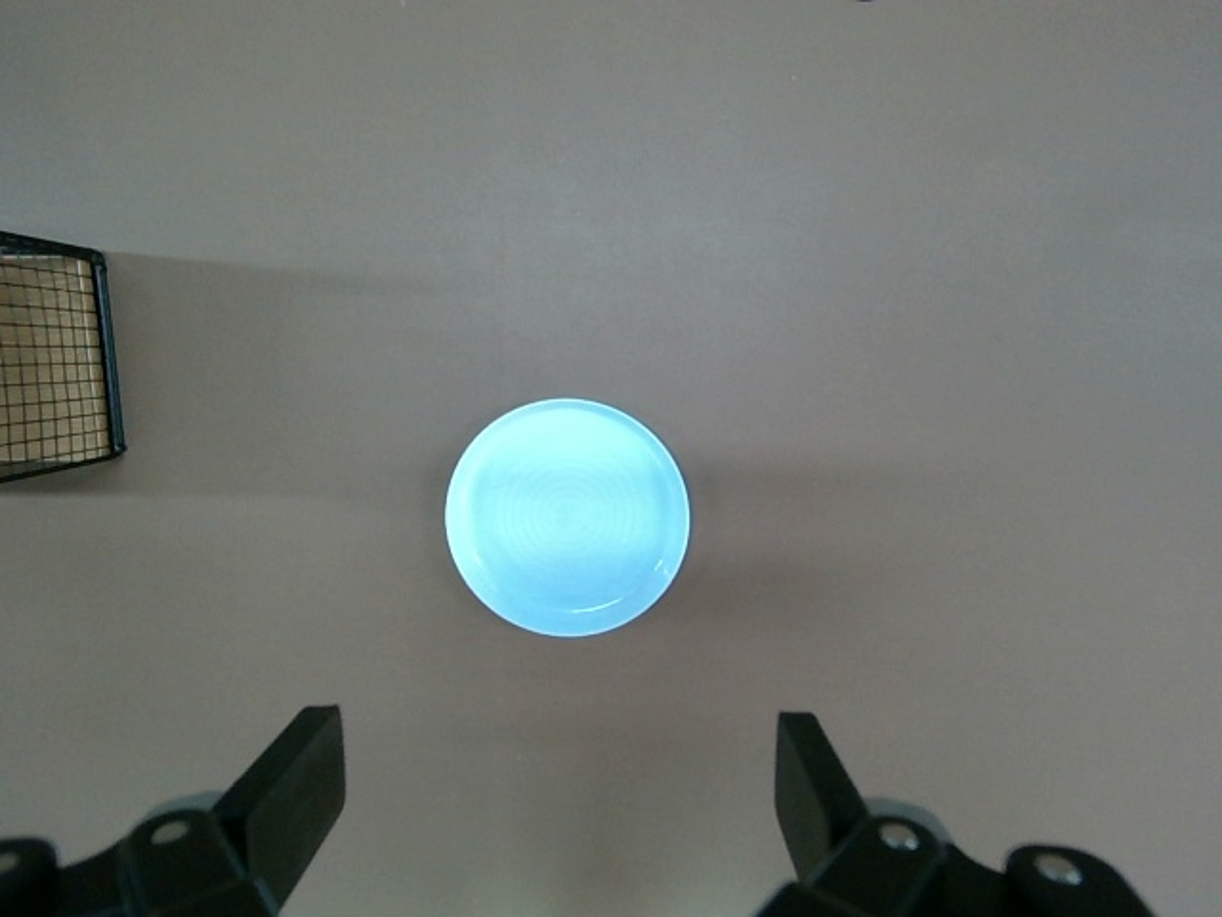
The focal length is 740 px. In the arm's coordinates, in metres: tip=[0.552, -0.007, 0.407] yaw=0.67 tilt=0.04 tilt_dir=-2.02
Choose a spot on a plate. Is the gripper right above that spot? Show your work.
Plate: at (566, 501)
Spot straight below the gripper: (615, 468)
Offset right in the picture: about -0.038 m
Offset up in the picture: about -0.026 m
Picture right, in the arm's axes = (cos(yaw), sin(yaw)) = (cos(0.67), sin(0.67)) = (0.784, 0.621)
Picture up, in the arm's axes = (-sin(yaw), cos(yaw)) = (-0.621, 0.784)
Move = offset right * picture right + offset up * picture up = -0.038 * (0.784, 0.621) + (-0.026) * (-0.621, 0.784) = (-0.014, -0.044) m
Goal = tip + move = (0.552, -0.007) + (-0.014, -0.044) = (0.538, -0.051) m
Length of the move = sqrt((-0.014)^2 + (-0.044)^2) = 0.046 m
Lined up (within 0.02 m)? 0.046 >= 0.02, so no
